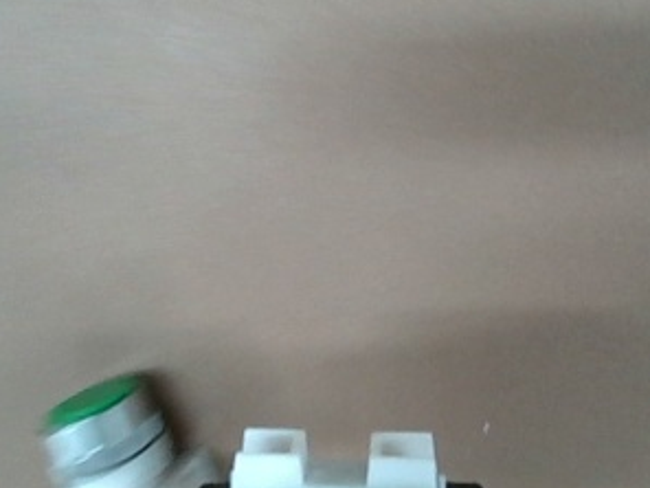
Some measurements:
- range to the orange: Orange not found
